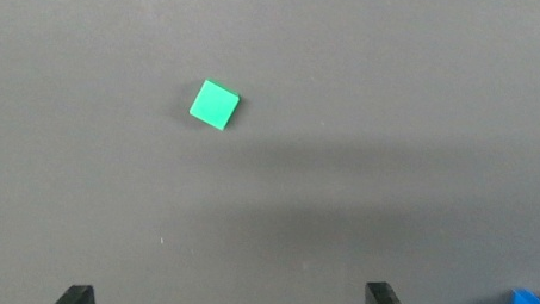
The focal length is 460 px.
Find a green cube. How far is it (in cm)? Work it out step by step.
Pixel: (216, 101)
Opposite edges: (205, 122), (223, 87)
Span in pixels = √((223 − 205)² + (122 − 87)²) = 39 px
Real span ≈ 3.7 cm
Depth = focal length × real span / span in pixels = 460 × 3.7 / 39 = 43.6 cm
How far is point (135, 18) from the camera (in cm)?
44.6
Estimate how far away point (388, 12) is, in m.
0.46
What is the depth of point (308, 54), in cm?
46.3
